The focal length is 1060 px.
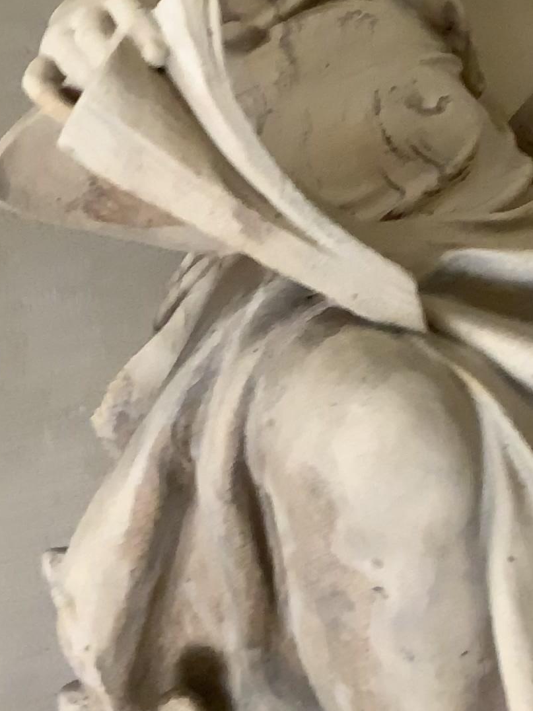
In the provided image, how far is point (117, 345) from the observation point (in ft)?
7.85

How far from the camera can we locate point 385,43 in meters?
2.02

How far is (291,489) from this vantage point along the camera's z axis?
46.5 inches

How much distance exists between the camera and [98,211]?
1.47 meters

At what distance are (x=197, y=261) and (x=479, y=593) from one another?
0.74m

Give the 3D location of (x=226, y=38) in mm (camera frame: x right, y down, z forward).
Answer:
(-82, -646, 2111)

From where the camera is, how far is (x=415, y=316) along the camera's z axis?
126 cm

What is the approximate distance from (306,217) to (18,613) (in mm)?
1175

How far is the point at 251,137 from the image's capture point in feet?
4.01

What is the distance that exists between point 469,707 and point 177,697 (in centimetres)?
45

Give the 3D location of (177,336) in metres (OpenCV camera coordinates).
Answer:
(-0.14, -0.03, 1.69)

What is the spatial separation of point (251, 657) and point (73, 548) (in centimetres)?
28

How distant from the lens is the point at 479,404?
1.21 m

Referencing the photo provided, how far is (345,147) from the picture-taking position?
6.15 feet

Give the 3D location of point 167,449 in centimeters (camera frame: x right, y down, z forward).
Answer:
(-13, 12, 139)

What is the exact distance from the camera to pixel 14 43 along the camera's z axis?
2.56m
